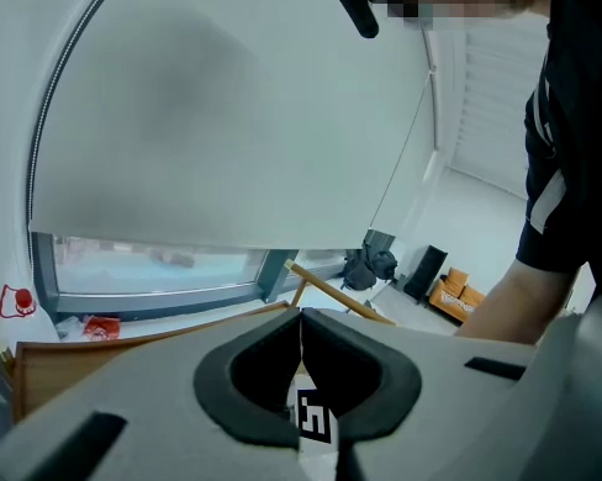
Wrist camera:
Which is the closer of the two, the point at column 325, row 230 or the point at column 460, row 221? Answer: point at column 325, row 230
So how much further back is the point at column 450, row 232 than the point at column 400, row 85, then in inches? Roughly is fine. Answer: 93
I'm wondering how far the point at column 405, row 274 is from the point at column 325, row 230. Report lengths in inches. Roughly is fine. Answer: 137
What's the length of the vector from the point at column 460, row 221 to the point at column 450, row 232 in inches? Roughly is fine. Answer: 12
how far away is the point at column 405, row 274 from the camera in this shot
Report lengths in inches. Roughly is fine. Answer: 144
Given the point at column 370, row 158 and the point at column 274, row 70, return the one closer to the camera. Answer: point at column 274, row 70
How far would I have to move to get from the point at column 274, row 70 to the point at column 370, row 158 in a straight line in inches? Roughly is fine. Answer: 30
